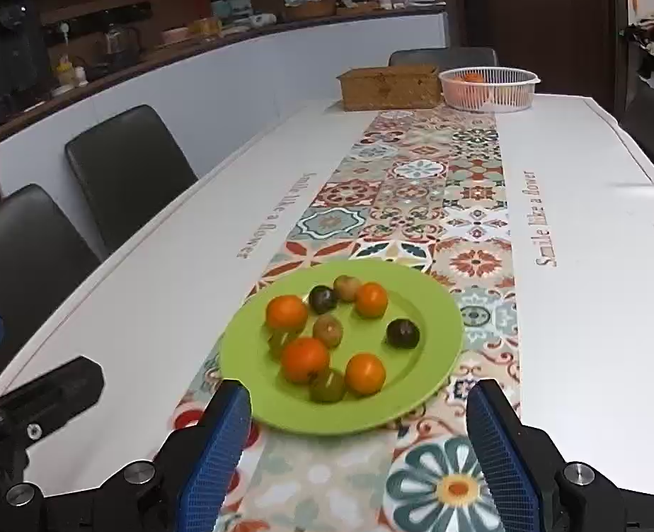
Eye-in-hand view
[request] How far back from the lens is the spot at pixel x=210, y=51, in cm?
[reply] The depth of the spot at pixel x=210, y=51 is 158 centimeters.
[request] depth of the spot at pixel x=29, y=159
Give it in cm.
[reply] In this image, the depth of the spot at pixel x=29, y=159 is roughly 91 centimeters.
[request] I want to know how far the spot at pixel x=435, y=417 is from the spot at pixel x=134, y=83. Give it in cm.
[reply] The estimated distance from the spot at pixel x=134, y=83 to the spot at pixel x=435, y=417 is 136 centimeters.
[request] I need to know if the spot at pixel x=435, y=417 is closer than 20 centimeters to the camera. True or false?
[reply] False.
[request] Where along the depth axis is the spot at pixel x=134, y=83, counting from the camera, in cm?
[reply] Seen from the camera, the spot at pixel x=134, y=83 lies at a depth of 124 centimeters.
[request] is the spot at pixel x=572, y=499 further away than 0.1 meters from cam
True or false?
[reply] False.
